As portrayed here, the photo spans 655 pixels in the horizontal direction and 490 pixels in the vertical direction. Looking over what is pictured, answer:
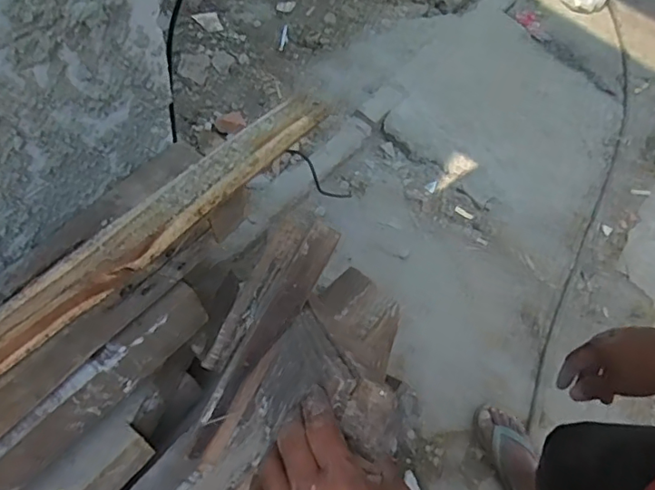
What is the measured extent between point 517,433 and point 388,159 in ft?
2.85

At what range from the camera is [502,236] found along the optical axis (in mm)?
1653

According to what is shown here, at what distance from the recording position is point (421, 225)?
5.478 feet

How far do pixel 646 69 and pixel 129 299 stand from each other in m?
1.99

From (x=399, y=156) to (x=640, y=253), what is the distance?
0.79 metres

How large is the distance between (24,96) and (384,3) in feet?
5.59

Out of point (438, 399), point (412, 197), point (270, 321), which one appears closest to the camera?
point (270, 321)

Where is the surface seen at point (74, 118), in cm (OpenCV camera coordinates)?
(-29.0, -14.6, 63.6)

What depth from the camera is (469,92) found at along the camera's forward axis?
1.80m

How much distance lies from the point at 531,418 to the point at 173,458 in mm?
950

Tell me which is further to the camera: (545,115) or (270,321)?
(545,115)

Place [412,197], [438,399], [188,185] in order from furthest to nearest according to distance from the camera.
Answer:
1. [412,197]
2. [438,399]
3. [188,185]

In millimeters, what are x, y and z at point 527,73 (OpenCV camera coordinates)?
(667, -571, 1857)

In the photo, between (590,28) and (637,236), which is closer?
(637,236)

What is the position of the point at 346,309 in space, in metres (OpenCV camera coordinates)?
(0.035, 0.120, 1.036)

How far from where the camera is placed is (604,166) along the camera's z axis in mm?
1799

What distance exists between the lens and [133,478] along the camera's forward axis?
0.85m

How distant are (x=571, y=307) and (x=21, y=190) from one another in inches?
56.41

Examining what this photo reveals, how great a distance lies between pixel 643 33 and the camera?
1994 millimetres

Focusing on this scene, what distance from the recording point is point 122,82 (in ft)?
2.15

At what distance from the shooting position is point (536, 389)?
1461 mm

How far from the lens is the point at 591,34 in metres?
2.03

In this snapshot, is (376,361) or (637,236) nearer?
(376,361)
